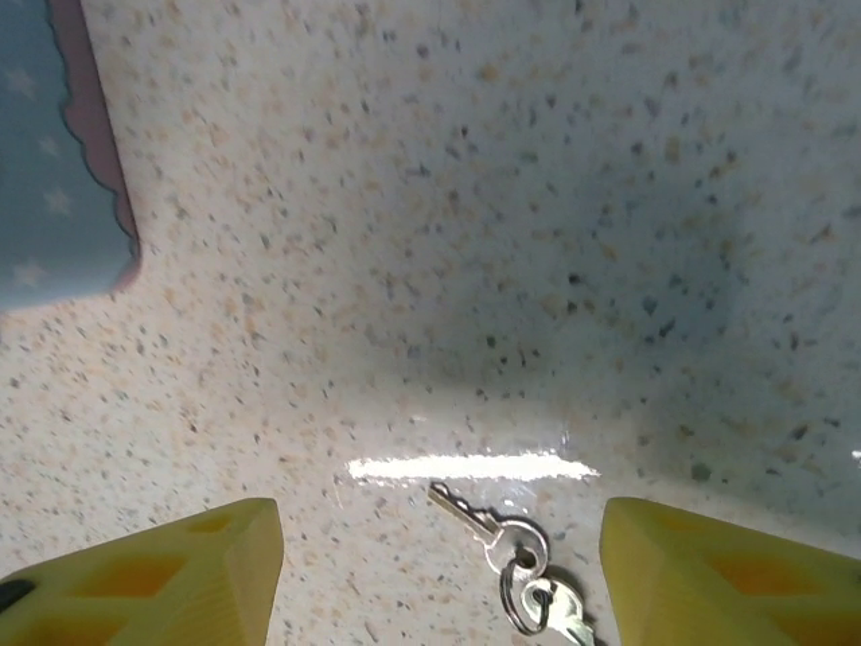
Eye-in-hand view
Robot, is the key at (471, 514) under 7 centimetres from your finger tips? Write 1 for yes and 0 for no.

1

